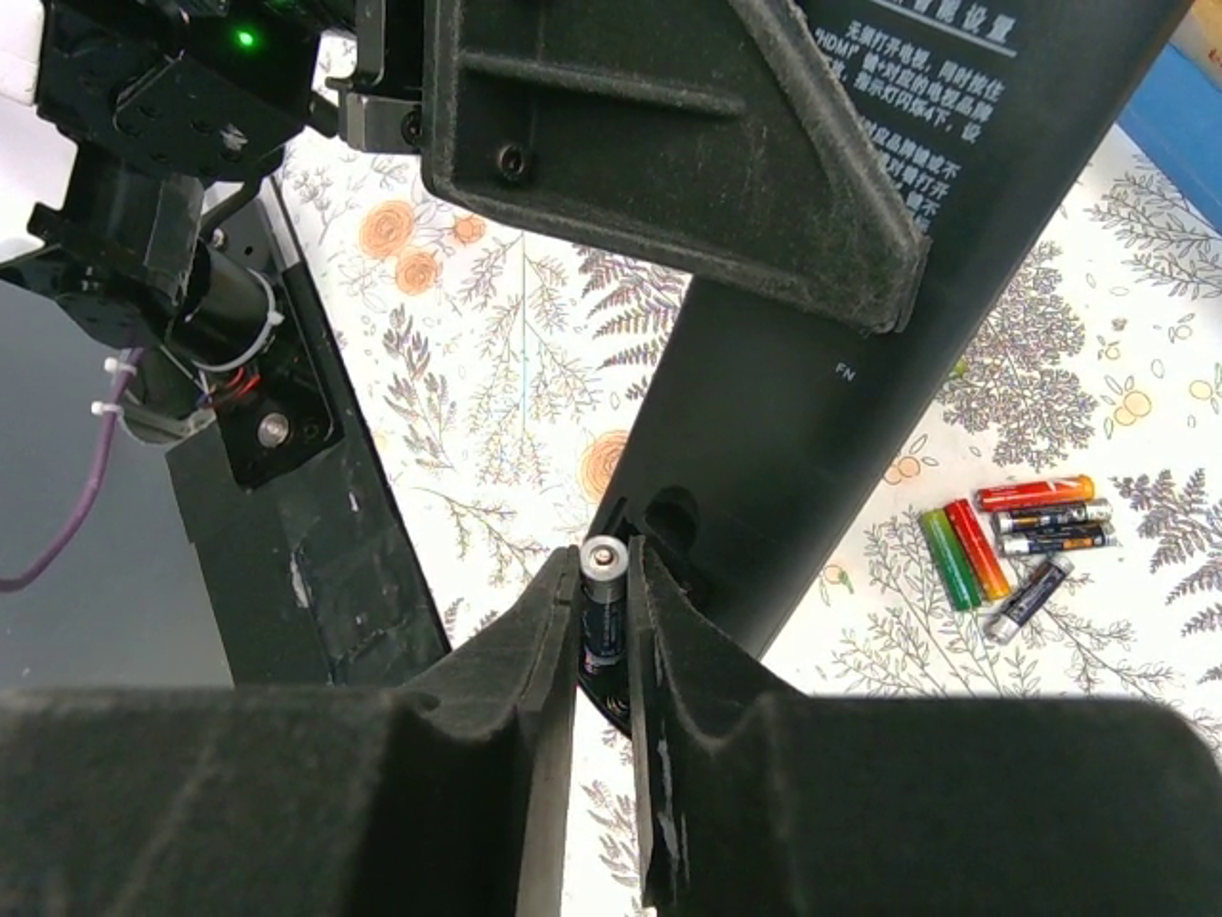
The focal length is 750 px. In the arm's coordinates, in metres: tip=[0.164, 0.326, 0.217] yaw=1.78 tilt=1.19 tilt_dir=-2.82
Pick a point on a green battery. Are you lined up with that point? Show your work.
Green battery: pixel (944, 545)
Going straight down, the gripper lands at: (604, 563)
Gap right in the picture ≈ 0.091 m
Gap up in the picture ≈ 0.035 m
Picture right, in the arm's axes = (cos(yaw), sin(yaw)) = (cos(1.78), sin(1.78)) = (-0.208, 0.978)
Picture up, in the arm's axes = (-sin(yaw), cos(yaw)) = (-0.978, -0.208)
Move = gap right · picture right + gap up · picture up = 0.091 · (-0.208, 0.978) + 0.035 · (-0.978, -0.208) = (-0.053, 0.082) m
Target = tip + move = (0.164, 0.326) + (-0.053, 0.082) = (0.111, 0.408) m
Length of the move = √((-0.053)² + 0.082²) = 0.098 m
Lined up (within 0.02 m)? 0.098 ≥ 0.02, so no
